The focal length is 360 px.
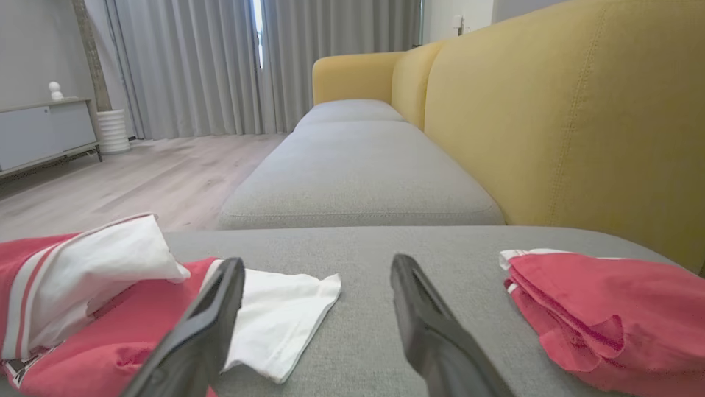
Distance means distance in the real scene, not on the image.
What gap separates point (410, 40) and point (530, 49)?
10.379ft

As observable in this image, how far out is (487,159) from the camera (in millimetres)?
861

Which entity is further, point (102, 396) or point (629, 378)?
point (629, 378)

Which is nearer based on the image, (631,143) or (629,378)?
(629,378)

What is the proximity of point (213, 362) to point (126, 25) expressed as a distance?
14.502 feet

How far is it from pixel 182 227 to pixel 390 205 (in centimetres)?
114.1

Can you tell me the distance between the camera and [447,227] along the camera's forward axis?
0.50m

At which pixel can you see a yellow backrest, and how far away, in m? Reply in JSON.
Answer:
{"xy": [598, 91], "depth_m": 0.572}

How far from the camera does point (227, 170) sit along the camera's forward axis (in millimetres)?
2406

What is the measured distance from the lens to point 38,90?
257.4cm

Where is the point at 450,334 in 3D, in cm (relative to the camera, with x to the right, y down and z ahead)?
(2.1, 2.9, 7.8)

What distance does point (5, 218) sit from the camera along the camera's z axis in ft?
5.36

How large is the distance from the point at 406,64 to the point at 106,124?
2.50 m

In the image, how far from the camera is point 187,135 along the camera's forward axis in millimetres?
3826

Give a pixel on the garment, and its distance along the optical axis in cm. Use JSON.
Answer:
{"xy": [84, 312], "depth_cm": 22.2}

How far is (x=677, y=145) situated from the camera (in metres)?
0.58

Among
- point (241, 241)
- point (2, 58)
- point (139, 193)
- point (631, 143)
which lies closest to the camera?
point (241, 241)

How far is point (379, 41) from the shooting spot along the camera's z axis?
11.901 feet

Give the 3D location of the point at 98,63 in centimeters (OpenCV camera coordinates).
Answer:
(-215.8, -115.9, 297.1)
